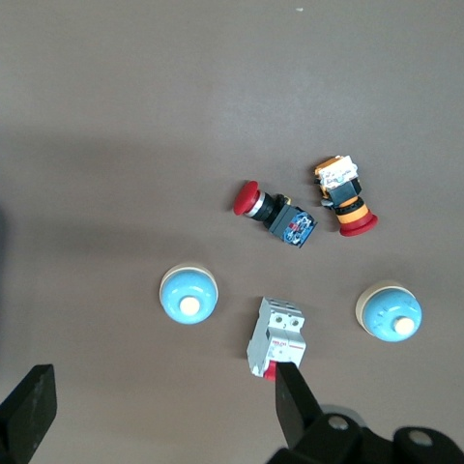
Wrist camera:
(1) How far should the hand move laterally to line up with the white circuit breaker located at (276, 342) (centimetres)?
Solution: Right by 9.8 cm
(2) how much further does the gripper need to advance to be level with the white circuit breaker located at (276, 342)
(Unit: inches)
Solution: 7.7 in
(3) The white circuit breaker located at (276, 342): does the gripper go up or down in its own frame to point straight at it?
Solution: Down
